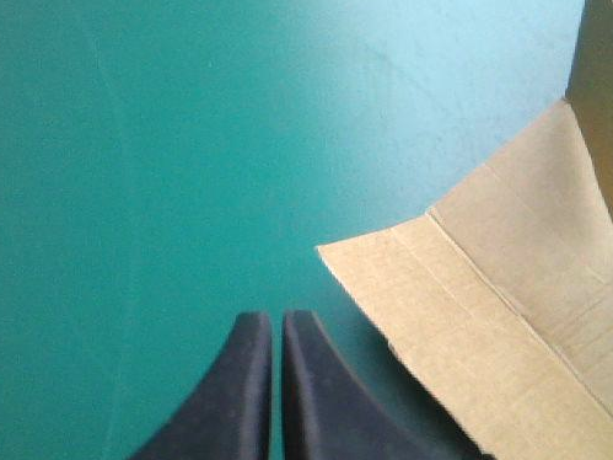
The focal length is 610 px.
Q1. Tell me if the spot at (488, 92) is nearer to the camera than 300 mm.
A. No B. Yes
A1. A. No

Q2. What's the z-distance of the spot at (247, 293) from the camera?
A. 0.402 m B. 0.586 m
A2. A. 0.402 m

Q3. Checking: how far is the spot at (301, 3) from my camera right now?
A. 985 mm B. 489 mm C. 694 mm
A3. B. 489 mm

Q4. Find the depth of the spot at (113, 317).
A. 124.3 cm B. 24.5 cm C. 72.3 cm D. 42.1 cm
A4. D. 42.1 cm

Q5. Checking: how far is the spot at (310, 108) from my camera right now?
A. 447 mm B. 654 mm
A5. A. 447 mm

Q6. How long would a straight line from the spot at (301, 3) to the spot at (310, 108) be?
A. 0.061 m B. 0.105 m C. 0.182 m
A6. B. 0.105 m

